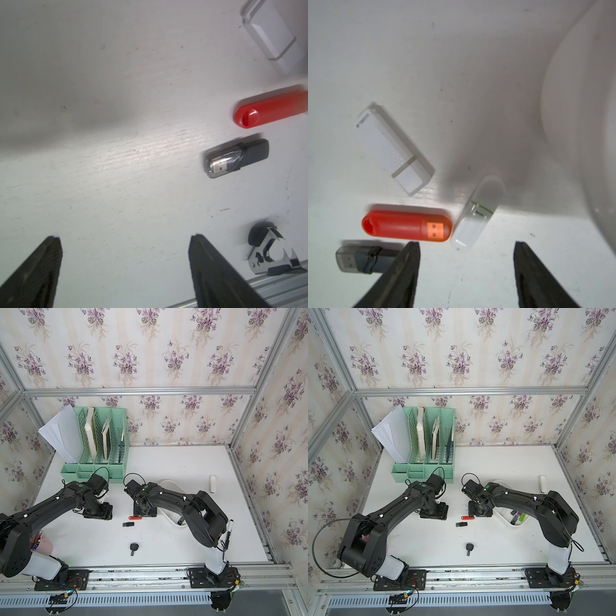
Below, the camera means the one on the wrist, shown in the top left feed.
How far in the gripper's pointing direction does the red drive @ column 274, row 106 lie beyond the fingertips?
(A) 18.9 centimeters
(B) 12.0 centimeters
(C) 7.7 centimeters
(C)
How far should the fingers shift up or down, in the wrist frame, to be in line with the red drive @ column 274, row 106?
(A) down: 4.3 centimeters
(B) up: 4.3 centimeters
(B)
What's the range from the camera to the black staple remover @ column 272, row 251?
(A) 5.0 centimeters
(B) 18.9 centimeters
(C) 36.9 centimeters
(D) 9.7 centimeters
(B)
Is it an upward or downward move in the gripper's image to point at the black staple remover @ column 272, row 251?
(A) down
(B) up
(A)
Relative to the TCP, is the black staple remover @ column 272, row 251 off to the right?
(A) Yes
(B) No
(A)
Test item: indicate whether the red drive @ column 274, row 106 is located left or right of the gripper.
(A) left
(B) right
(B)
